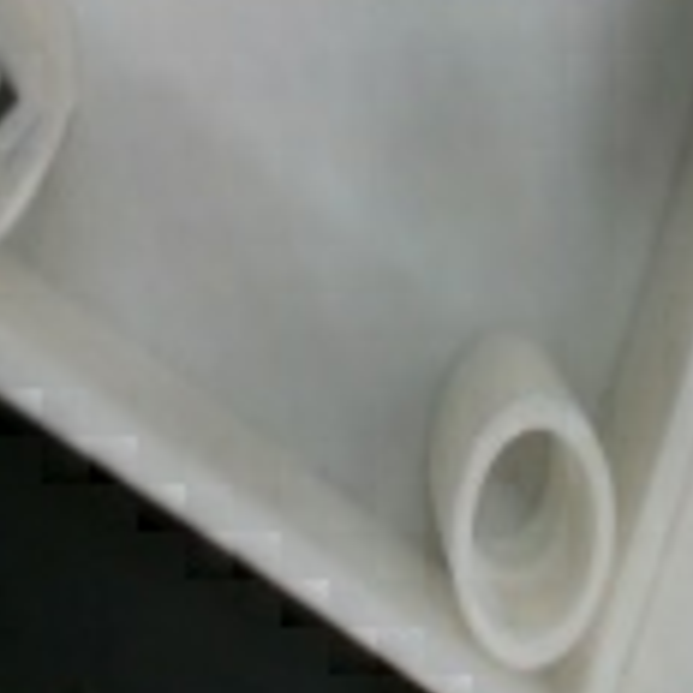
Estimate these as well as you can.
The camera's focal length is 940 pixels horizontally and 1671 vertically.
> Depth to the spot at (32,230), please. Answer in cm.
19.3
> From where this photo was taken, how far away is the spot at (2,600), in cm?
20.6
> please estimate depth for the spot at (265,235)
Answer in cm.
19.7
> What's the depth to the spot at (313,8), in cm?
19.1
> Compute the depth of the spot at (582,582) in camera coordinates. Answer in cm.
18.9
